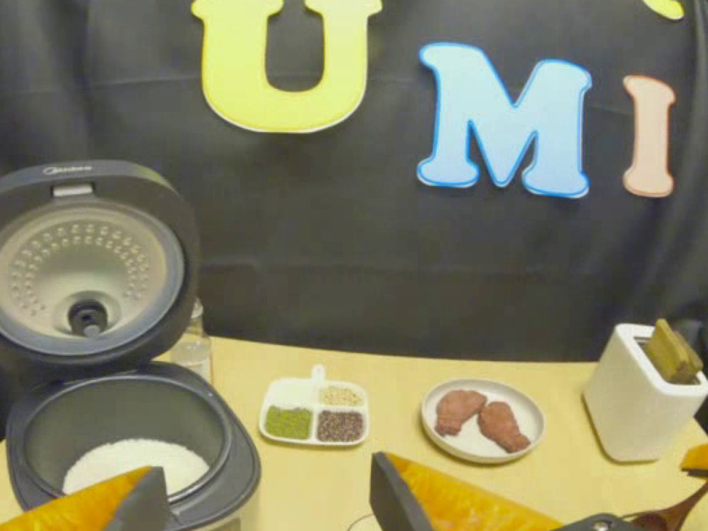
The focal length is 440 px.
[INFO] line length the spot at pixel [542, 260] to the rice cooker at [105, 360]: 83.9 centimeters
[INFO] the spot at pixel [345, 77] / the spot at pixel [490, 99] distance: 28.5 centimeters
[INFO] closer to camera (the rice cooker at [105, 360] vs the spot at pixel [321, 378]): the rice cooker at [105, 360]
